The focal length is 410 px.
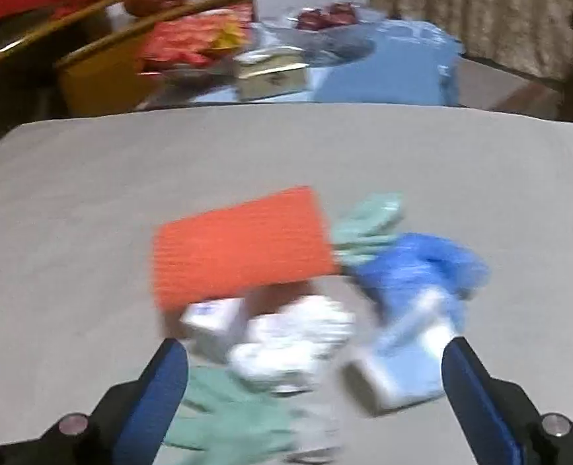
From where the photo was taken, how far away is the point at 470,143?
0.50 metres

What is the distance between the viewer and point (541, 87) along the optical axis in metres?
1.74

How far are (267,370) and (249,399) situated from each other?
1.48 inches

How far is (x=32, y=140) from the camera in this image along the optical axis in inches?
29.99

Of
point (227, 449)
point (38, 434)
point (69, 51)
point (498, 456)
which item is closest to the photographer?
point (498, 456)

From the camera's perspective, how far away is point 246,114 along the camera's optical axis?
64.1 centimetres

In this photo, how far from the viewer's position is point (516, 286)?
1.073ft

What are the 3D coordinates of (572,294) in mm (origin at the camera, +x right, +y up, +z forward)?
(265, -56, 307)

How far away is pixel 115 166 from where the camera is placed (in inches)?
23.31

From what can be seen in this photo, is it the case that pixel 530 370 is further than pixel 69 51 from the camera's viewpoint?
No

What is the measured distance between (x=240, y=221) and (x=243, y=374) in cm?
12.4

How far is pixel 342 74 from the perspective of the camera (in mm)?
726

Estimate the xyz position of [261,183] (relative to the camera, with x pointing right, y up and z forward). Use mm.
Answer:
(-31, 60, 496)

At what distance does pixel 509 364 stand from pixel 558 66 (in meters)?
2.18

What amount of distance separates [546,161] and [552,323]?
26.8 cm

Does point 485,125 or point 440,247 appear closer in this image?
point 440,247

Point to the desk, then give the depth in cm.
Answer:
[49,271], 43.5 cm

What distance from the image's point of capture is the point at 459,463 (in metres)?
0.23
